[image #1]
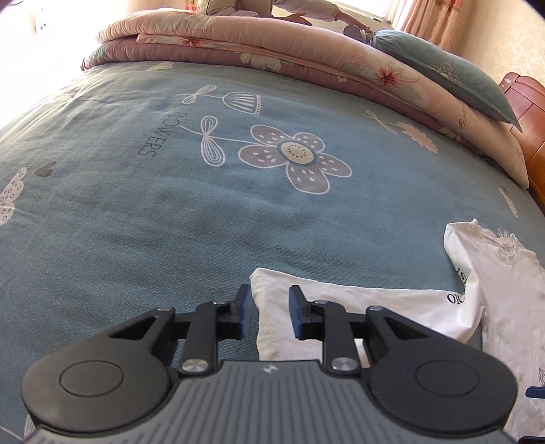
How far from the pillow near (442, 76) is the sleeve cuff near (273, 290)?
Approx. 38.9 inches
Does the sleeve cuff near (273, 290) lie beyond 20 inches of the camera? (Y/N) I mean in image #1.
N
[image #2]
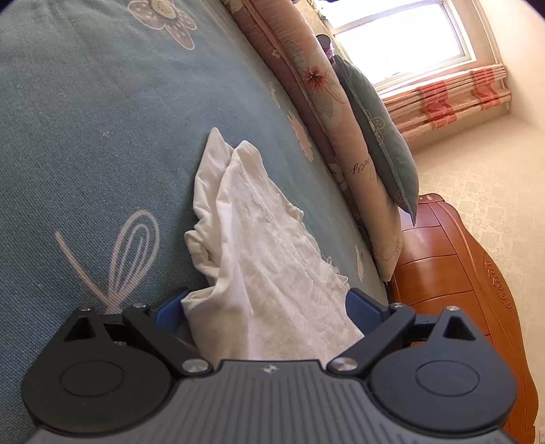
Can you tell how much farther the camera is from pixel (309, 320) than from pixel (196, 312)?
Approx. 6.1 inches
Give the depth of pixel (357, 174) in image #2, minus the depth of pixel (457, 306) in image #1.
23.4 inches
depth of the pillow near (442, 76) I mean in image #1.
Approx. 25.2 inches
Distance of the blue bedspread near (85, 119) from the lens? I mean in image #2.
Approx. 4.6 inches
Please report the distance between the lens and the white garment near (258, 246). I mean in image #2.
Approx. 9.7 inches
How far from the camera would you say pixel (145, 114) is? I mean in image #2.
Approx. 6.6 inches
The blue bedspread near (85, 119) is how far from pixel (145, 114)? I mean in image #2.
Approx. 2.3 inches
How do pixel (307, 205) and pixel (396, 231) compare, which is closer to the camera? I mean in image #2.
Pixel (307, 205)
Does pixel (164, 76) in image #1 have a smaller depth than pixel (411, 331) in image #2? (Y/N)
N
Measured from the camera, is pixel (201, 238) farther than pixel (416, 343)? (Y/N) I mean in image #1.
Y
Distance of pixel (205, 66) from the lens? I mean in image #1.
Approx. 24.9 inches
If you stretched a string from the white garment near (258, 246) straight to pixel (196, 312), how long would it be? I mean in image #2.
Approx. 5.0 inches
